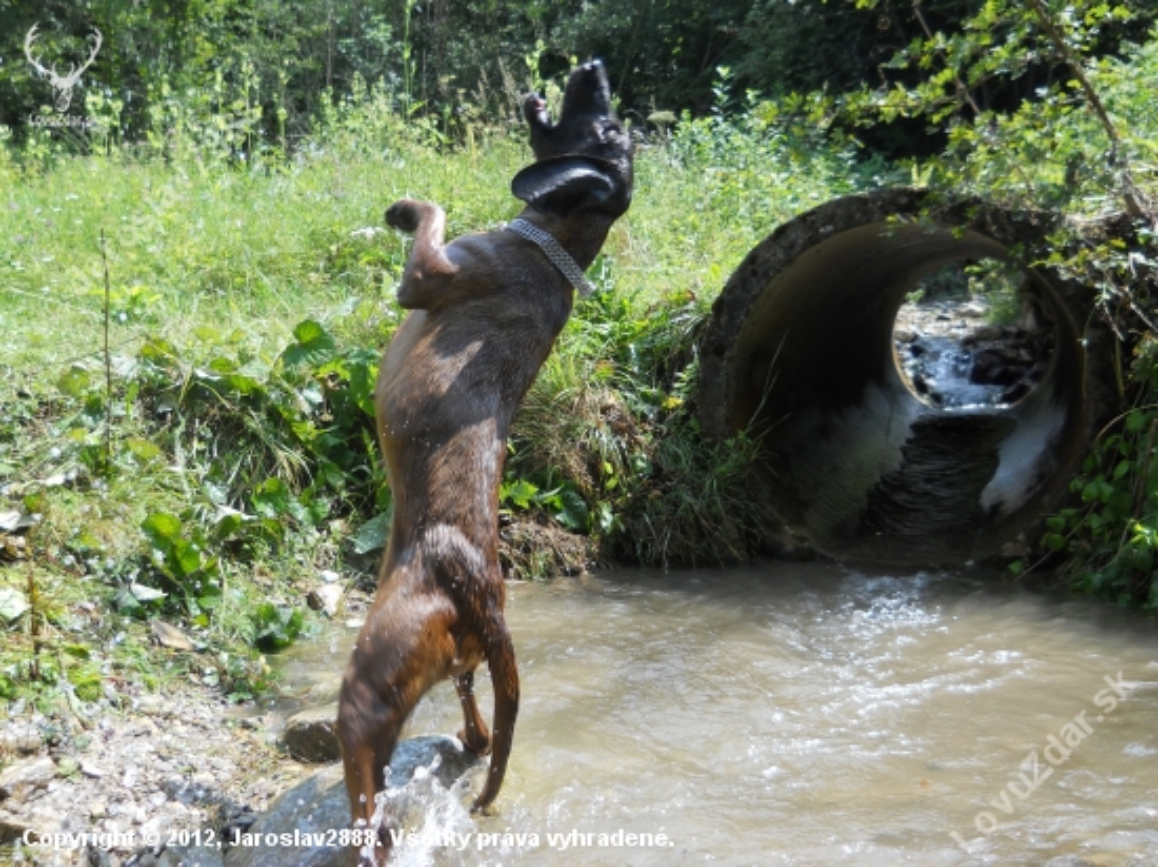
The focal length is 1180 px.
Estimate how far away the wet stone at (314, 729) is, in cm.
402.7
